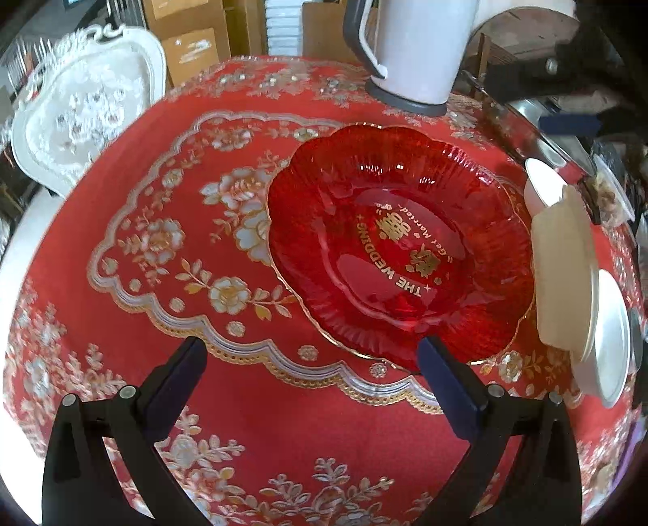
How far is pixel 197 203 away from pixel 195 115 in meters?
0.19

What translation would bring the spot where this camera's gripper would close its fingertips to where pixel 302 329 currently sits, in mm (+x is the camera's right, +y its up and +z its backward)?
(-6, -8, -32)

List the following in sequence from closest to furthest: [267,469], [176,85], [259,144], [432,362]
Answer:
[432,362]
[267,469]
[259,144]
[176,85]

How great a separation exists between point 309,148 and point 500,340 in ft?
0.62

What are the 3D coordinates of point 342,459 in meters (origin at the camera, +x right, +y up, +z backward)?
(0.019, -0.124, -0.123)

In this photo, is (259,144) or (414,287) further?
(259,144)

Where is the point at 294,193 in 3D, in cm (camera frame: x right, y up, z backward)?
(-1.2, 5.1, -17.0)

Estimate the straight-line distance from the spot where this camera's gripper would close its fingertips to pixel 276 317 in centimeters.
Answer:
4.2

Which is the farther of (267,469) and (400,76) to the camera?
(400,76)

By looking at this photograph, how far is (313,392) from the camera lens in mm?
144

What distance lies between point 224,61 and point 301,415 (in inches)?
26.95

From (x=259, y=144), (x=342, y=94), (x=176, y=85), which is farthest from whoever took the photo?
(x=176, y=85)

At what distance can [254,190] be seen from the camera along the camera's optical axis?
215 millimetres

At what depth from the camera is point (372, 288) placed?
0.17 metres

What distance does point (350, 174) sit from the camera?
19.9 centimetres

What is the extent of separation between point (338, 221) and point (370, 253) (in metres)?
0.04

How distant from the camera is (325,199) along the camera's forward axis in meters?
0.19

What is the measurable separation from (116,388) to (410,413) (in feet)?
0.71

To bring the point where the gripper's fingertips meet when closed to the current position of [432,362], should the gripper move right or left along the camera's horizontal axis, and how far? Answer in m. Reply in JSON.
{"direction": "right", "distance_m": 0.050}

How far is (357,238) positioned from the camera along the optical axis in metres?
0.19

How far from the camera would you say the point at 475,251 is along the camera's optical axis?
183mm

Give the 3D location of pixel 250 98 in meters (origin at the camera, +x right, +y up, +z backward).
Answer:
(-0.092, 0.252, -0.307)

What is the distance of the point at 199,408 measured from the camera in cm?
13.5

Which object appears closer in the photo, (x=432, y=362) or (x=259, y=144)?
(x=432, y=362)

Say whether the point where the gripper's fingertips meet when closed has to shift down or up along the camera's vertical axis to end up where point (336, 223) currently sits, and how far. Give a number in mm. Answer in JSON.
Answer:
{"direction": "up", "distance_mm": 68}

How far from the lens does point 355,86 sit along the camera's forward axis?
0.33 meters

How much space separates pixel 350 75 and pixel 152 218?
0.41 m
